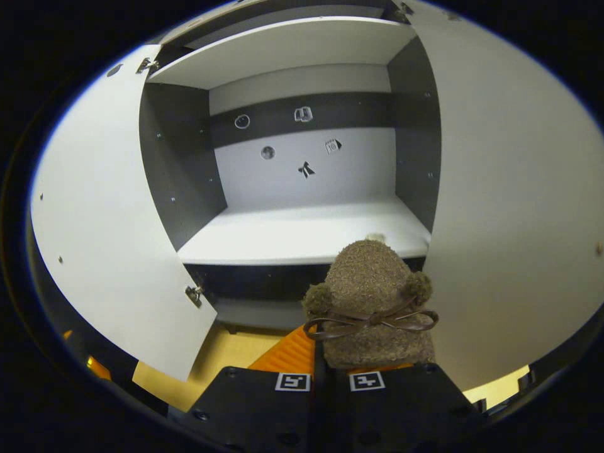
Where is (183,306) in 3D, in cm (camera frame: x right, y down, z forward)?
(-23.9, 17.1, 31.9)

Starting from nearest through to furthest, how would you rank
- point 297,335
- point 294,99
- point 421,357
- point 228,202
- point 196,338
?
1. point 421,357
2. point 297,335
3. point 196,338
4. point 294,99
5. point 228,202

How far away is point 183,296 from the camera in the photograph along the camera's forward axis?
328 mm

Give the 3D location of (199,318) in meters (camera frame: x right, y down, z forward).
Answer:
(-0.227, 0.218, 0.352)

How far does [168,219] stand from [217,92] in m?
0.428

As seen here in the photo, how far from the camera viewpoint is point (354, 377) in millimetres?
58

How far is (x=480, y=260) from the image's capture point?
0.477 ft

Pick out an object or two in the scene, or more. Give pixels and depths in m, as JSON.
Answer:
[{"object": "cabinet", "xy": [301, 233], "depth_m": 0.377}]

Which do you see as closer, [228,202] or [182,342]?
[182,342]

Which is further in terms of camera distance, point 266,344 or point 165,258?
point 266,344

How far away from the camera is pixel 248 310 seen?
1.368 ft

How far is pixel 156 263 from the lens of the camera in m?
0.281

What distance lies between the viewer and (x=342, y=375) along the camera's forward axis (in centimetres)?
6.7

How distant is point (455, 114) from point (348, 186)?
0.395 meters

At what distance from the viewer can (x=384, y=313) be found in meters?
0.101

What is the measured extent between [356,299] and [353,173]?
46.4 cm

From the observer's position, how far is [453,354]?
15.9cm

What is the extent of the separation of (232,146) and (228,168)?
78mm
